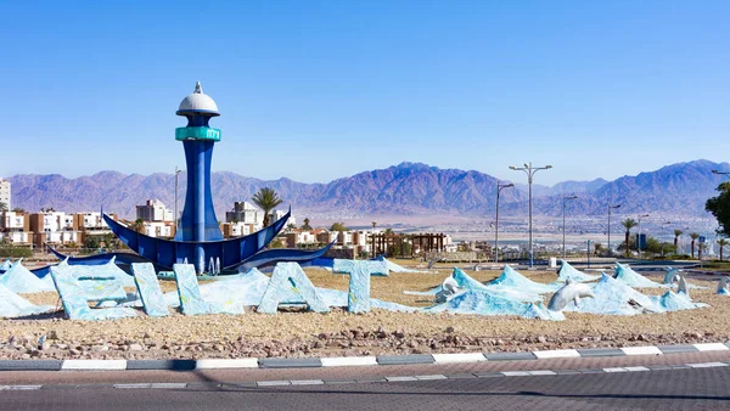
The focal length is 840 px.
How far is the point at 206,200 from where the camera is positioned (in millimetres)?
38188

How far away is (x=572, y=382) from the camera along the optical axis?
1088cm

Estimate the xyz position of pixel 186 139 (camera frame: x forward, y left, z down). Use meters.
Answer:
(37.38, 7.89, -2.94)

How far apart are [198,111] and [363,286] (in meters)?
21.2

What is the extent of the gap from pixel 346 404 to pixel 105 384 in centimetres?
305

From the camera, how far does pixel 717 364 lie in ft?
41.0

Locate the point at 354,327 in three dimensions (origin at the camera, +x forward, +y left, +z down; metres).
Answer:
(15.35, 0.19, 2.22)

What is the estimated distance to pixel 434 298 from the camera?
86.7ft

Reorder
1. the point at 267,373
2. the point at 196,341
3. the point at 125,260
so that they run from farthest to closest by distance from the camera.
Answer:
the point at 125,260 → the point at 196,341 → the point at 267,373

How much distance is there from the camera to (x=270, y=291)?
17703 mm

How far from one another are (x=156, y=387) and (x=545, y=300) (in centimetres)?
1760

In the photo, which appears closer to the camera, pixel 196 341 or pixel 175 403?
pixel 175 403

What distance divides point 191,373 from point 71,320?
19.1 feet

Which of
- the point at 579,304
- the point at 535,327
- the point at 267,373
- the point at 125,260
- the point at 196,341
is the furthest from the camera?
the point at 125,260

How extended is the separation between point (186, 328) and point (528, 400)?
7051 millimetres

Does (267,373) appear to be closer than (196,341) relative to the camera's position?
Yes

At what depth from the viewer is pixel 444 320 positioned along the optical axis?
676 inches

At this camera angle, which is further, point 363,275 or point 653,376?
point 363,275

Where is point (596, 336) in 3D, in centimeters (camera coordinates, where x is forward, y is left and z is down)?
(1493, -410, 231)

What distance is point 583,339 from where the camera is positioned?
47.2ft

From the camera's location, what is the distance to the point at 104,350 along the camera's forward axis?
39.6ft

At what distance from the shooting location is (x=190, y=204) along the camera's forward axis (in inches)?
1497

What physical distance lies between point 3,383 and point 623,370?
815 cm
